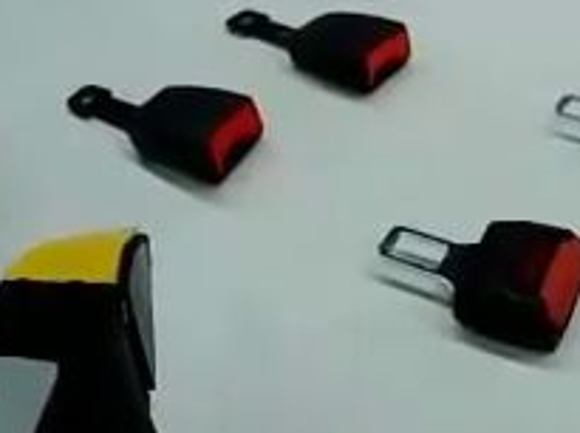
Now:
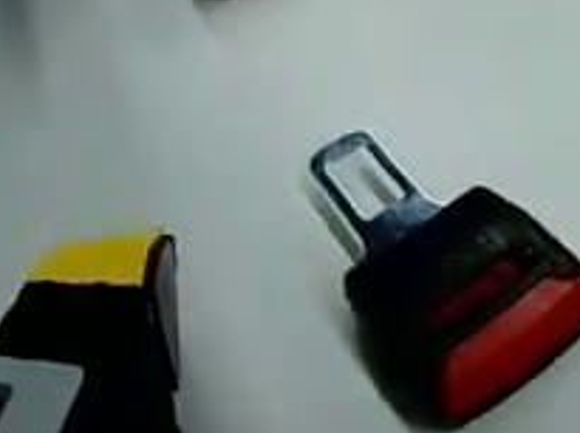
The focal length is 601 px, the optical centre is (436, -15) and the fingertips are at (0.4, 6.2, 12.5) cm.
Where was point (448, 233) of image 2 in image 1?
[501, 242]
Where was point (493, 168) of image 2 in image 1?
[482, 220]
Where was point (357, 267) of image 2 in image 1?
[453, 292]
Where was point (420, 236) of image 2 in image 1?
[483, 246]
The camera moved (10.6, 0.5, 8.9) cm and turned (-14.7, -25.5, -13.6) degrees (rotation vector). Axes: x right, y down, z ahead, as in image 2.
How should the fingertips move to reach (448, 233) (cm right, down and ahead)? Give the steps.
In image 1: (501, 242)
Lens distortion: noticeable, but triangulation still works here
With the camera's turn undone = (501, 242) rotated by (14.7, 25.5, 13.6) degrees = (734, 137)
Disparity in x = 734 - 448 = 286 px
Pixels from centre = 734 - 436 = 298 px
Depth = (focal length · move right - pixels from centre · move ahead) / disparity = (601 · 10.6 - 298 · 8.9) / 286 = (6370.6 - 2652.2) / 286 = 3718.4 / 286 = 13.0 cm
Right of the camera ≈ 0.3 cm
Down from the camera ≈ 5.7 cm
From the fingertips = (right, down, depth) - fingertips = (0.3, 5.7, 13.0) - (0.4, 6.2, 12.5) = (-0.1, -0.5, 0.5) cm
Is that point where the fingertips would close? yes
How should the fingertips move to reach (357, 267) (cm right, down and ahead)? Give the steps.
In image 1: (453, 292)
Lens distortion: noticeable, but triangulation still works here
With the camera's turn undone = (453, 292) rotated by (14.7, 25.5, 13.6) degrees = (668, 161)
Disparity in x = 668 - 357 = 311 px
Pixels from centre = 668 - 436 = 232 px
Depth = (focal length · move right - pixels from centre · move ahead) / disparity = (601 · 10.6 - 232 · 8.9) / 311 = (6370.6 - 2064.8) / 311 = 4305.8 / 311 = 13.8 cm
Right of the camera ≈ -2.0 cm
Down from the camera ≈ 7.0 cm
From the fingertips = (right, down, depth) - fingertips = (-2.0, 7.0, 13.8) - (0.4, 6.2, 12.5) = (-2.4, 0.8, 1.3) cm
Is that point where the fingertips would close? maybe
